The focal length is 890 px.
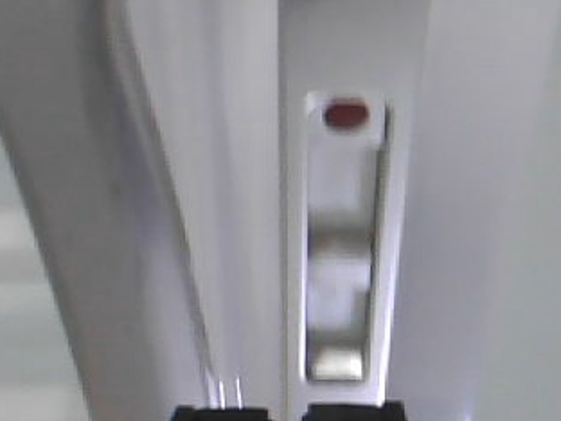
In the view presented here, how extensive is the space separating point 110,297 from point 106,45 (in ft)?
0.175

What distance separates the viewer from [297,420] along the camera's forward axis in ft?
0.716

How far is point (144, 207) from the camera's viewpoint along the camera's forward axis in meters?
0.157

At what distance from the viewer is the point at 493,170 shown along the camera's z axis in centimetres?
16.2

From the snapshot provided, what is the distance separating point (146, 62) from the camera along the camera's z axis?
141 mm

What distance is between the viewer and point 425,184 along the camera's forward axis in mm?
165

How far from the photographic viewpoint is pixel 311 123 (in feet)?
0.525

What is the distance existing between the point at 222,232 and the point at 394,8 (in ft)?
0.205

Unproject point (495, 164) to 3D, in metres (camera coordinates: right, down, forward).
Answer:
(0.039, -0.008, 0.161)

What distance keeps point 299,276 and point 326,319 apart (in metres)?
0.013

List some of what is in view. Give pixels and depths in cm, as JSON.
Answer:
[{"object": "handle", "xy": [150, 119], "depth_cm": 14.8}]

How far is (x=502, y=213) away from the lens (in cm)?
17.0

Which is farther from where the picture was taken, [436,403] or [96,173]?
[436,403]

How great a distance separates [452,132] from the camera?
156 millimetres

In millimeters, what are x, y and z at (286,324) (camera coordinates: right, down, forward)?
(2, 25, 197)

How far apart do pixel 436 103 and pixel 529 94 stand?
16 millimetres
